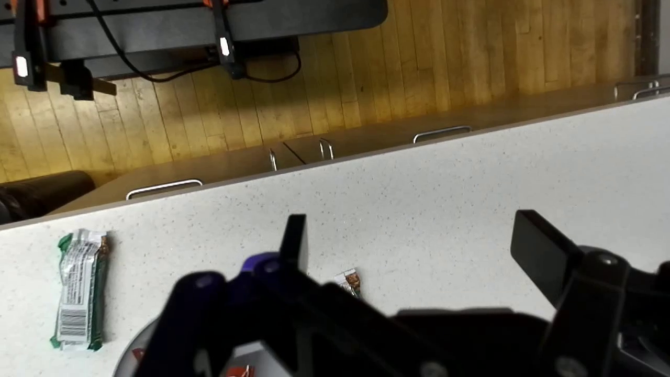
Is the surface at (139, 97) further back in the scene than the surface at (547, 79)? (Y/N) N
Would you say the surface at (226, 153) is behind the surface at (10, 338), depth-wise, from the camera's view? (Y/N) Y
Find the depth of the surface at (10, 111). 1129 mm
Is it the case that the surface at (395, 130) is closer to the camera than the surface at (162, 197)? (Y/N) N
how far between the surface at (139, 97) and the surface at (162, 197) 918 mm
